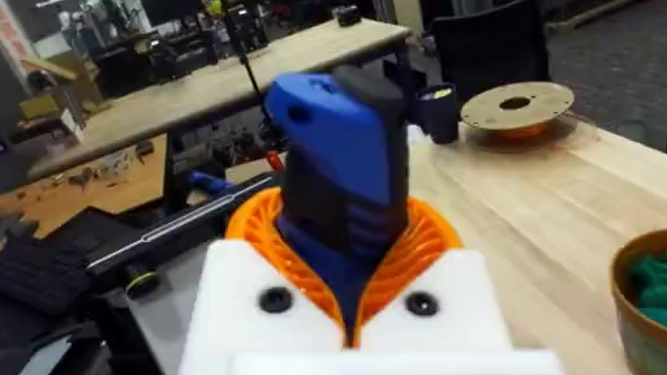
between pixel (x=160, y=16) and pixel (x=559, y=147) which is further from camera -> Pixel (x=160, y=16).
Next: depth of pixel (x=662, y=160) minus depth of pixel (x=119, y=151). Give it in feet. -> -4.5 feet.
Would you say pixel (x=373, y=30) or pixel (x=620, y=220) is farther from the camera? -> Pixel (x=373, y=30).
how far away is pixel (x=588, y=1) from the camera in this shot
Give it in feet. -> 13.5 feet.
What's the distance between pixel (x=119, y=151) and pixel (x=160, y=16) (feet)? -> 7.7 feet.
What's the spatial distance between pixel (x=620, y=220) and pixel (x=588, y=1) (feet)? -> 14.0 feet.
